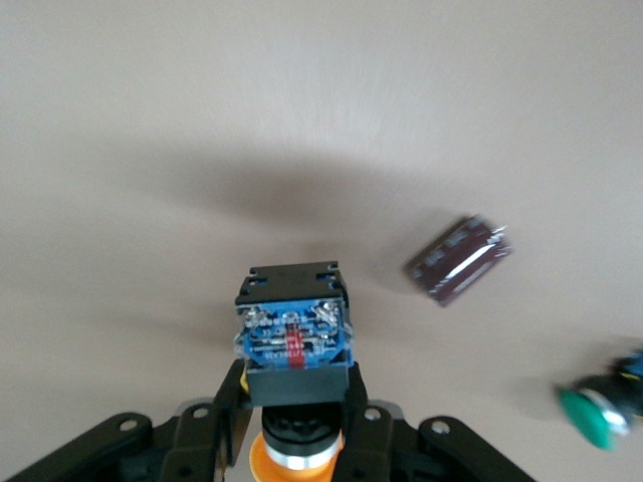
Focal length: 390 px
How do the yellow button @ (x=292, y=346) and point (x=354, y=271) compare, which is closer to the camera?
The yellow button @ (x=292, y=346).

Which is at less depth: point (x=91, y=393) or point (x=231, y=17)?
Point (x=231, y=17).

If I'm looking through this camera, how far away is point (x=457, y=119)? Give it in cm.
22.3 centimetres.

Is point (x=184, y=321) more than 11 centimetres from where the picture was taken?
Yes.

